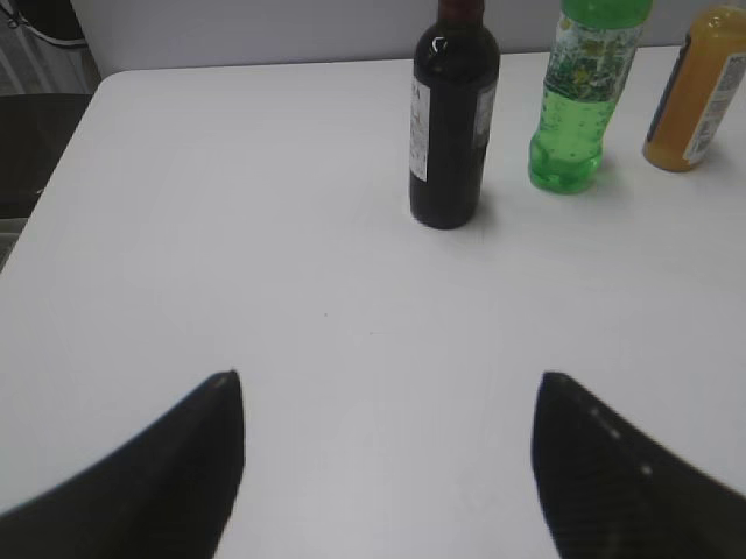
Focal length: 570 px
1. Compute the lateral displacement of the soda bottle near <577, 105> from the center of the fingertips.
Right: 149 mm
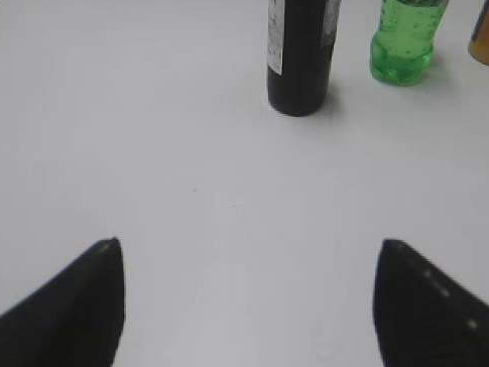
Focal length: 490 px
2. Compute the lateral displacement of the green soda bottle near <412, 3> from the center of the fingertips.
Right: 148 mm
